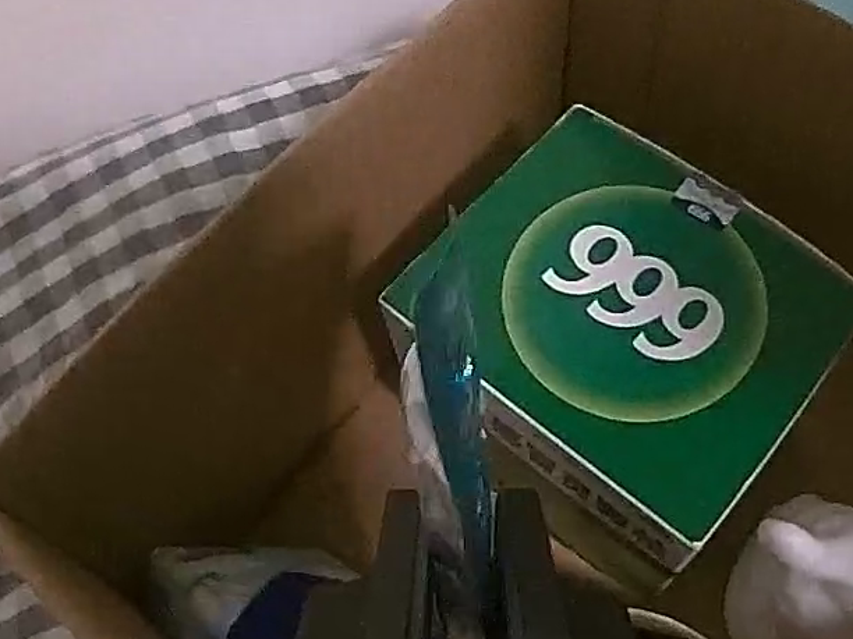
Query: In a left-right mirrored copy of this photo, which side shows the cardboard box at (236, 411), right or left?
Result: Right
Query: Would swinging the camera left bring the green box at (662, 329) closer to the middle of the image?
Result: No
